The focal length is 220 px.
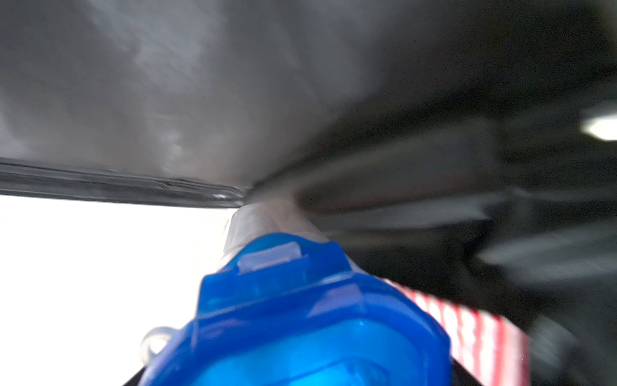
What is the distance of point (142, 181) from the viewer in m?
0.24

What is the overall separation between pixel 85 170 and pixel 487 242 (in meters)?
0.34

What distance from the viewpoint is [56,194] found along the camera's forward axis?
0.22m

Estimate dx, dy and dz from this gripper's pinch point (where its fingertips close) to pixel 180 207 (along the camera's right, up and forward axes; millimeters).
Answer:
(-155, 49, 193)

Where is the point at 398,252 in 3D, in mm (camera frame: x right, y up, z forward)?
(93, -41, 201)

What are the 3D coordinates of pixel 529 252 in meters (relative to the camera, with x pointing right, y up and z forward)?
(0.133, -0.025, 0.124)

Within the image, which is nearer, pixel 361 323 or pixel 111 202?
pixel 361 323

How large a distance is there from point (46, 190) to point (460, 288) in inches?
14.82

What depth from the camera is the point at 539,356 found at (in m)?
0.12

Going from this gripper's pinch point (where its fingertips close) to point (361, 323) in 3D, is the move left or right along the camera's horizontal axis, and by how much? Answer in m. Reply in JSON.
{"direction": "right", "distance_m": 0.017}

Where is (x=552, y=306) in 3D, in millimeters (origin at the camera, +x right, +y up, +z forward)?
(142, -52, 121)

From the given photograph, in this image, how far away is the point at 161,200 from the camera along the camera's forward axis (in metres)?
0.27

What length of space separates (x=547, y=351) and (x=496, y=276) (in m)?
0.04

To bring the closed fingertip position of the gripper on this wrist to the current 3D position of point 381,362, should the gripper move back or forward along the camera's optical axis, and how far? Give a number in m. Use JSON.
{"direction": "back", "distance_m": 0.037}

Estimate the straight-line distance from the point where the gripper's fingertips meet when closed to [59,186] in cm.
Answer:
27.6

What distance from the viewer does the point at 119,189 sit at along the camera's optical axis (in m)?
0.24

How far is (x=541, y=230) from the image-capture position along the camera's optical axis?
0.12m

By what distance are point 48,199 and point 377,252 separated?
33.5cm

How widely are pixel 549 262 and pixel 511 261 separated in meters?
0.02

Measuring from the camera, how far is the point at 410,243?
19.2 centimetres

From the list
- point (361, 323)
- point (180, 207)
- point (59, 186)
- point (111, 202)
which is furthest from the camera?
point (180, 207)

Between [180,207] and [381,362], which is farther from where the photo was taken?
[180,207]

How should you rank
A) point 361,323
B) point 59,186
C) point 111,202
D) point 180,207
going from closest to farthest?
1. point 361,323
2. point 59,186
3. point 111,202
4. point 180,207

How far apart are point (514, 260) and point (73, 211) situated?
38.5 centimetres

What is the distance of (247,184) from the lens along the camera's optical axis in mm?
260

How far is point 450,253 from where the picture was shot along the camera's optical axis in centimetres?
16.7

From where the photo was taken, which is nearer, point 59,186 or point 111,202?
point 59,186
